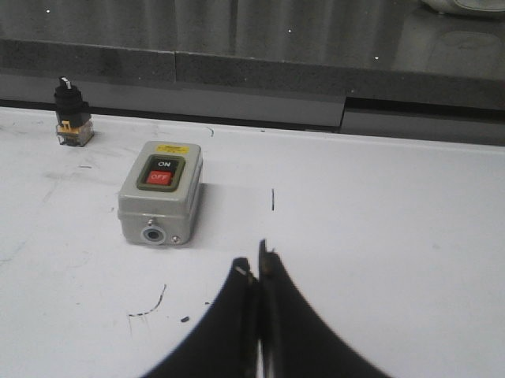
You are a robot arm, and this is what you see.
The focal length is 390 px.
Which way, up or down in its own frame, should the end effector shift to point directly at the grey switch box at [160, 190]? down
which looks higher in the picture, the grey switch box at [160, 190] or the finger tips the grey switch box at [160, 190]
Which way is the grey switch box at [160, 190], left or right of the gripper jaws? left
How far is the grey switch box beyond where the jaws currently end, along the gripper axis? around 19.1 cm
